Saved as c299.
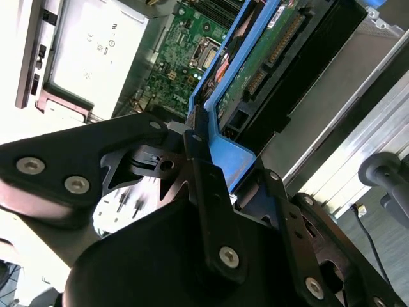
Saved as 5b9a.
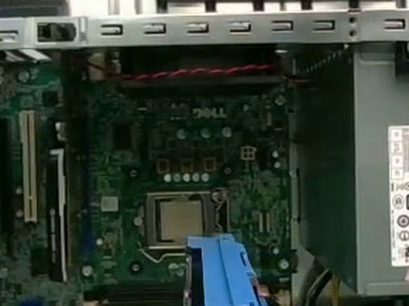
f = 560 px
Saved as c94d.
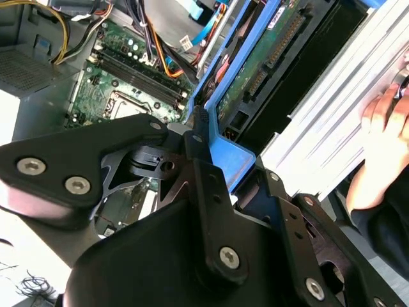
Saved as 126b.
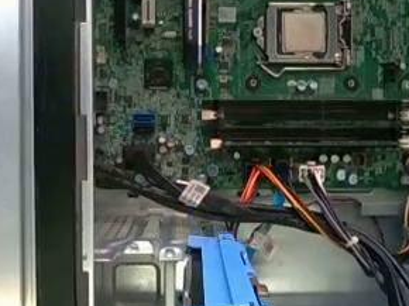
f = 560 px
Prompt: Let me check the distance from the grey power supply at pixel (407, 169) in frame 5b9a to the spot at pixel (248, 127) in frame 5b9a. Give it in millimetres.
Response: 159

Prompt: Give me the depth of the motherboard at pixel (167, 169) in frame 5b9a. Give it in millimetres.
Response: 436

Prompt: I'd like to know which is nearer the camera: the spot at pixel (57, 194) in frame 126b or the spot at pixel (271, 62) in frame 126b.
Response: spot at pixel (57, 194) in frame 126b

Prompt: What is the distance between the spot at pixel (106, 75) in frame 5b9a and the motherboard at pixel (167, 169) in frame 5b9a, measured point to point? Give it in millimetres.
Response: 86

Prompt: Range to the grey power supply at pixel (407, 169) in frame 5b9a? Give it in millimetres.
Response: 308

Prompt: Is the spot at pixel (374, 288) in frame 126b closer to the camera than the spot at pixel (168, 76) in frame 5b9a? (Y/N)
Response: N

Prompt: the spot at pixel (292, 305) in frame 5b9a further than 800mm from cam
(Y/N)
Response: N

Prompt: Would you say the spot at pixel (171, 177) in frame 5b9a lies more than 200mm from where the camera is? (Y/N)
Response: Y

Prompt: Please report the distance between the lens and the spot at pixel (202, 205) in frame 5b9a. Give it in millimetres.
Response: 439

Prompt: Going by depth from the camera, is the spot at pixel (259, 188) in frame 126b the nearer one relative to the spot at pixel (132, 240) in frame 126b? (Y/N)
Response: N

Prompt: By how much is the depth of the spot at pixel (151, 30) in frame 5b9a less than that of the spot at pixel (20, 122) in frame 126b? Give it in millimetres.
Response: 146

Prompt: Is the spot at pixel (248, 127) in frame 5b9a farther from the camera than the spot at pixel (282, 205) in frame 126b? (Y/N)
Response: Y

